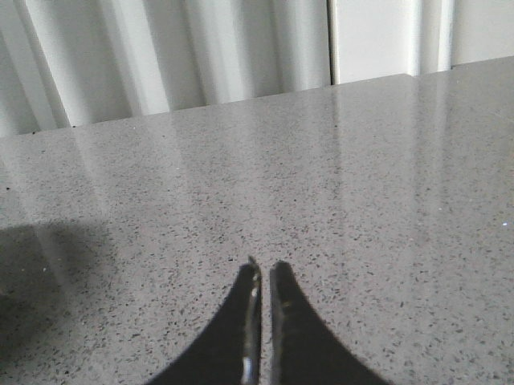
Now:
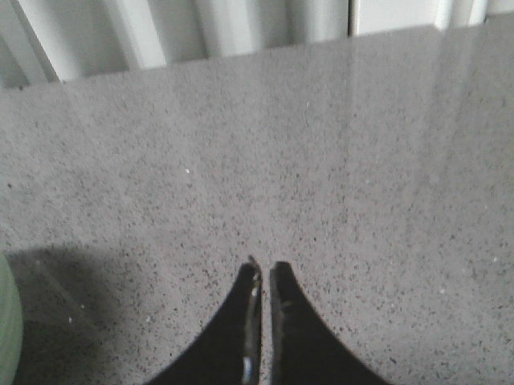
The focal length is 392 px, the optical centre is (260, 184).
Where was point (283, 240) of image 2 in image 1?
[265, 202]
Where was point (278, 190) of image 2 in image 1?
[262, 173]
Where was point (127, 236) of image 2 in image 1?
[113, 211]
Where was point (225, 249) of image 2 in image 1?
[207, 213]
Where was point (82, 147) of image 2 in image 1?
[81, 161]
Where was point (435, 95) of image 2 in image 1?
[409, 109]
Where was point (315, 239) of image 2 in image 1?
[295, 200]
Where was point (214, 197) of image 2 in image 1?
[201, 182]
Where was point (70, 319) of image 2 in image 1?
[44, 269]
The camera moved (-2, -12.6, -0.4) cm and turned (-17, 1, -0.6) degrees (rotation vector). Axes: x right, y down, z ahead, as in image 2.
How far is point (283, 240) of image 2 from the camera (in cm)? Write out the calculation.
Same point in image 1: (265, 202)
Lens distortion: small
Without the rotation = (265, 202) rotated by (17, -1, 0.6) degrees = (259, 84)
Disparity in y = 84 − 240 = -156 px
Pixels from centre = 84 − 184 = -100 px
Depth = (focal length × move down − pixels from centre × move ahead) ÷ disparity = (392 × (-12.6) − (-100) × (-0.4)) ÷ (-156) = (-4939.2 − 40) ÷ (-156) = -4979.2 ÷ (-156) = 31.9 cm
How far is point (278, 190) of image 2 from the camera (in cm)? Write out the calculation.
Same point in image 1: (262, 173)
Lens distortion: small
Without the rotation = (262, 173) rotated by (17, -1, 0.6) degrees = (256, 52)
Disparity in y = 52 − 190 = -138 px
Pixels from centre = 52 − 184 = -132 px
Depth = (focal length × move down − pixels from centre × move ahead) ÷ disparity = (392 × (-12.6) − (-132) × (-0.4)) ÷ (-138) = (-4939.2 − 52.8) ÷ (-138) = -4992 ÷ (-138) = 36.2 cm
